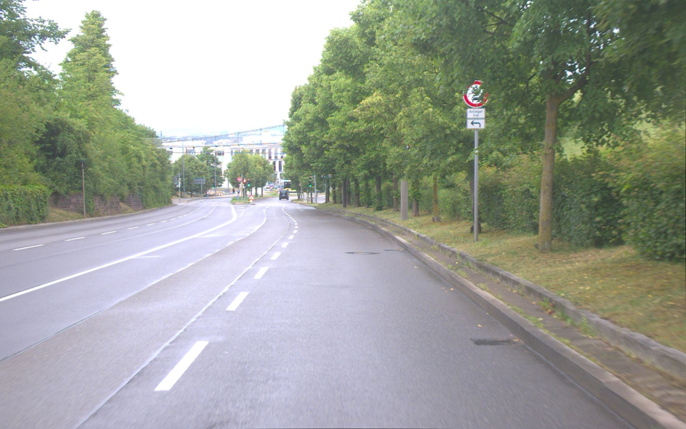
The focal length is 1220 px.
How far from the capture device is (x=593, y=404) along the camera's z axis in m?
8.81

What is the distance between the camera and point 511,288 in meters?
17.0

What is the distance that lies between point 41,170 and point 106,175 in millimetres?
13164

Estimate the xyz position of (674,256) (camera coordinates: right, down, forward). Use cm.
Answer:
(426, 59, 1561)

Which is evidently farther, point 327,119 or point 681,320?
point 327,119

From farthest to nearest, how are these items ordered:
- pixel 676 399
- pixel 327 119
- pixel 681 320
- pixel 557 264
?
pixel 327 119 → pixel 557 264 → pixel 681 320 → pixel 676 399

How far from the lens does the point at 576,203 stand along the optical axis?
21546 mm

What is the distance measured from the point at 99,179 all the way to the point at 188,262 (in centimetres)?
3806

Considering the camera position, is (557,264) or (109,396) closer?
(109,396)

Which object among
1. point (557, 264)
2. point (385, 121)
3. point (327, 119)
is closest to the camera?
point (557, 264)

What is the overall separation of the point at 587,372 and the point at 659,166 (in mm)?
6417

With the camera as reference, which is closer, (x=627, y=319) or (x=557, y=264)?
(x=627, y=319)

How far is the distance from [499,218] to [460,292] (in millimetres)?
14373

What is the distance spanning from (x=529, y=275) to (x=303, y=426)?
9.08 meters

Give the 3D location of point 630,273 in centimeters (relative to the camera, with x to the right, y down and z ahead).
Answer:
(364, 79, 1539)

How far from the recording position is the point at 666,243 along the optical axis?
51.3 feet

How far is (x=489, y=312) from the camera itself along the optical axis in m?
15.4

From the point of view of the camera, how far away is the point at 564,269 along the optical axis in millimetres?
17924

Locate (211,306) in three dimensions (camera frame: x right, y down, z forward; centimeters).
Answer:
(-170, 125, 1612)

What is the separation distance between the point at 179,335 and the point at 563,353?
3.97 meters

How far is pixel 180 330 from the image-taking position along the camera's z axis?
13.1 metres

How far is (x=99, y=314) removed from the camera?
1490 centimetres

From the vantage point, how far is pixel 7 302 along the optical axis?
16023mm
